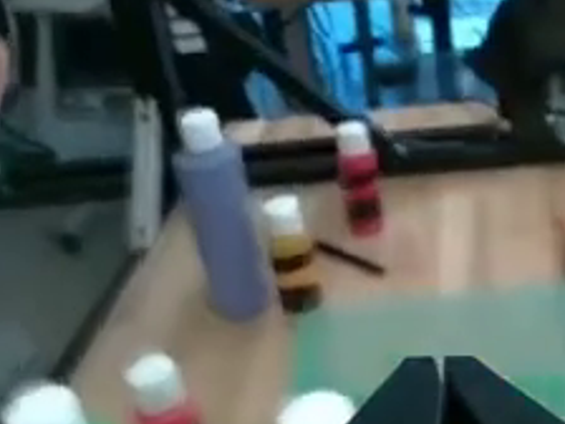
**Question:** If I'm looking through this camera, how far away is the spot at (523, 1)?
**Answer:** 73.4 centimeters.

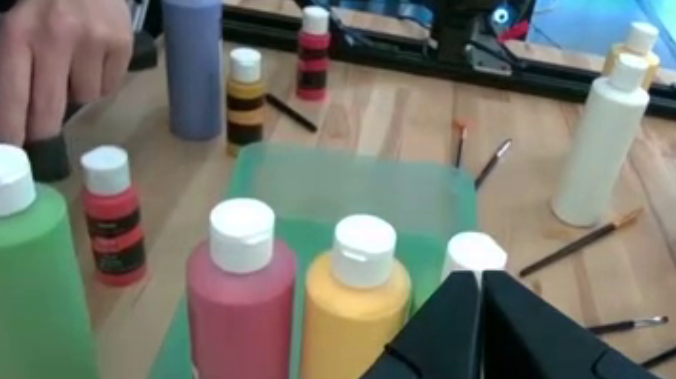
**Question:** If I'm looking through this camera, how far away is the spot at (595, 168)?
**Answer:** 52.8 centimeters.

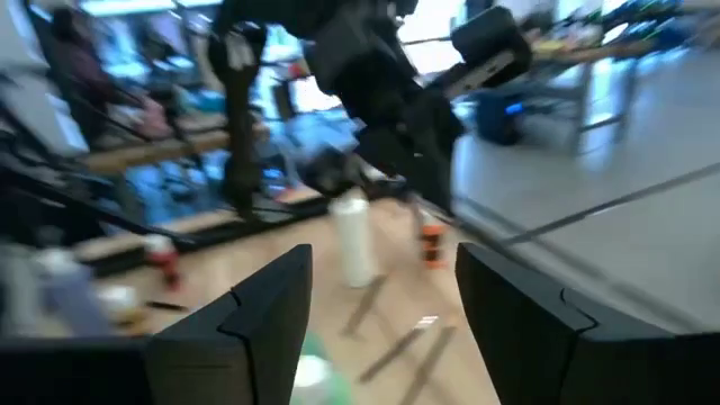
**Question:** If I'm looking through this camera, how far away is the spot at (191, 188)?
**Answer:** 294.2 centimeters.

